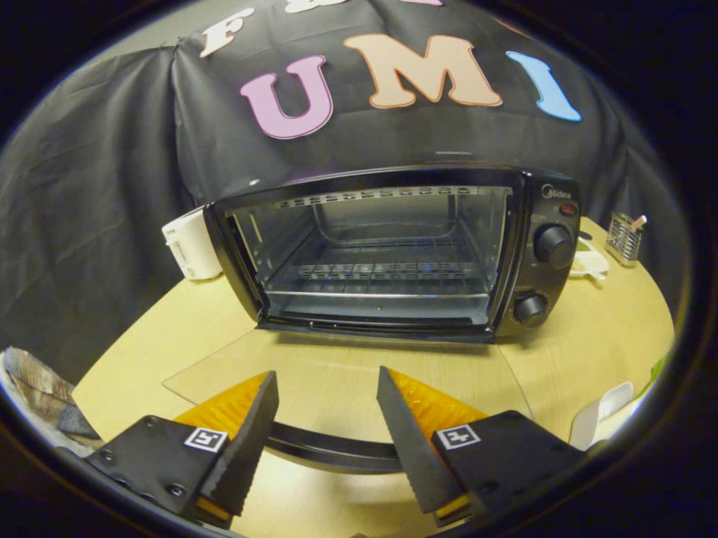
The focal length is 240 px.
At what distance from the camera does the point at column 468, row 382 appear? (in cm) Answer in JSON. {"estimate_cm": 18.8}
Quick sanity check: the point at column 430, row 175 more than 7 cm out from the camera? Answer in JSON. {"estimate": true}
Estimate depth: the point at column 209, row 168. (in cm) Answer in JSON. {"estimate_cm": 65.3}
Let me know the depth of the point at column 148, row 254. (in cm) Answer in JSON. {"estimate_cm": 55.8}
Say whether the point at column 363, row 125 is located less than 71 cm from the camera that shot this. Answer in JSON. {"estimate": true}
